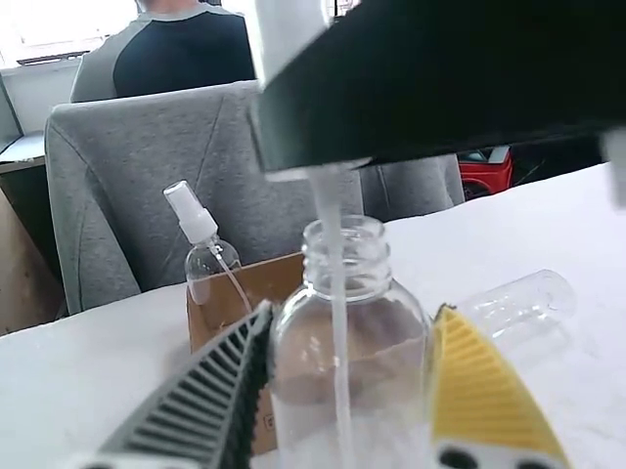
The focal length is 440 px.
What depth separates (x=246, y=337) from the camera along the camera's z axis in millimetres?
110

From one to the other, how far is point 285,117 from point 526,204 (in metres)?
0.544

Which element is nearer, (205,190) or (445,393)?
(445,393)

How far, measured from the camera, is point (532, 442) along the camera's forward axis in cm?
7.8

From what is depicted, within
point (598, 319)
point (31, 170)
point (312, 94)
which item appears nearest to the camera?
point (312, 94)

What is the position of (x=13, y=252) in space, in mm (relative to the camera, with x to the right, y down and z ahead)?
(-854, 47, 1254)

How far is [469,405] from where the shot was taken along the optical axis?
0.087 metres

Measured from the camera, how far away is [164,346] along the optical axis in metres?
0.411

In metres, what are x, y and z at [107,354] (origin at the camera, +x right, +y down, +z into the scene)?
(-0.195, 0.111, 0.417)

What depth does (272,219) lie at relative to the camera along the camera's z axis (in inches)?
21.64

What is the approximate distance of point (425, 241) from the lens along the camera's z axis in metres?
0.498

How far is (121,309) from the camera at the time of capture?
484 millimetres

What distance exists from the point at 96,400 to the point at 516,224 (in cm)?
45.5

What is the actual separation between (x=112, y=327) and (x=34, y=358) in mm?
75

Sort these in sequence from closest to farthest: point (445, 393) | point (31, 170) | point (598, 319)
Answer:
point (445, 393)
point (598, 319)
point (31, 170)

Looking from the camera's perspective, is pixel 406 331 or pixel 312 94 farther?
pixel 406 331

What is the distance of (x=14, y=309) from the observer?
3.886 ft

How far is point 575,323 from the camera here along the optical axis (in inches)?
13.00

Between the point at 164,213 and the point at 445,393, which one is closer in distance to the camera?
the point at 445,393

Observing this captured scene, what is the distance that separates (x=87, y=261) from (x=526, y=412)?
520mm

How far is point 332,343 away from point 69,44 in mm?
2141

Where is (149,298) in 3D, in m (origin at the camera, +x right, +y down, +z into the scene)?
(-0.184, 0.070, 0.492)

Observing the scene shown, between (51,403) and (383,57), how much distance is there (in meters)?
0.422
